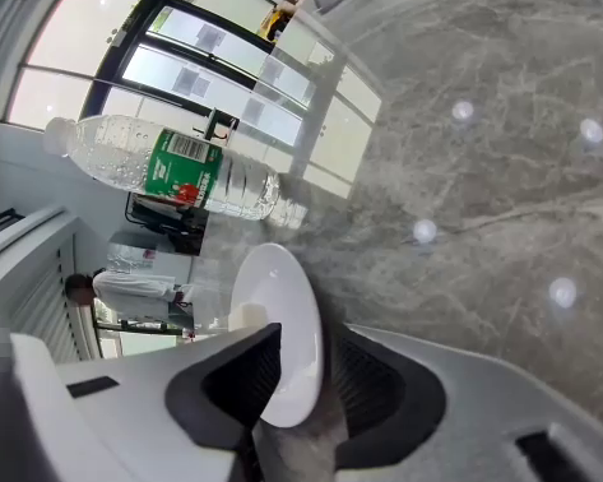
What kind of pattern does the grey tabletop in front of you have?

Marble-like veining

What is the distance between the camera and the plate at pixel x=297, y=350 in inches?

Approximately 5.3 inches.

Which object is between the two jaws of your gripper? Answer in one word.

Plate

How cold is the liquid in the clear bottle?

I can't tell its temperature from a photo.

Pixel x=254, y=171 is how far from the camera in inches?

Its depth is about 7.0 inches.

